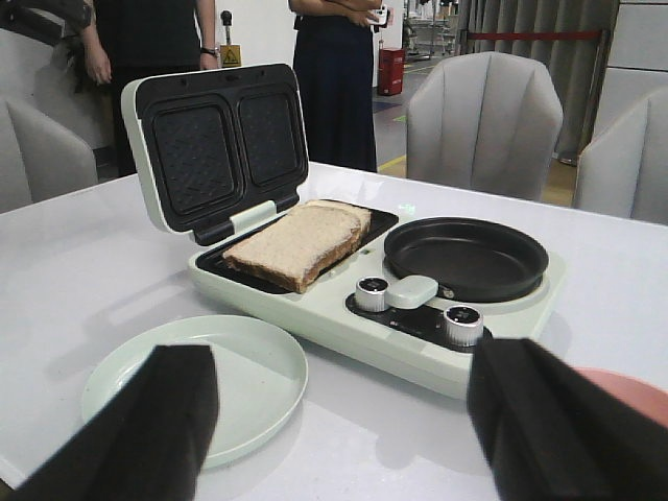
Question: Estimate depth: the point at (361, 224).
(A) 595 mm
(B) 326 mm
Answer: A

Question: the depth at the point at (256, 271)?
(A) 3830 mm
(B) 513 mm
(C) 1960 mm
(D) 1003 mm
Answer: B

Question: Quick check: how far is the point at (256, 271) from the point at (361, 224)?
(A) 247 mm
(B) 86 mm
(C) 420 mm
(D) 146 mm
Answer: D

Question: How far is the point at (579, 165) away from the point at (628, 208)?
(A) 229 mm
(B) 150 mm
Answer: B

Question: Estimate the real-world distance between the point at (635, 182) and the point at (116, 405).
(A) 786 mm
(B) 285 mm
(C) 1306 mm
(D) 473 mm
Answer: C

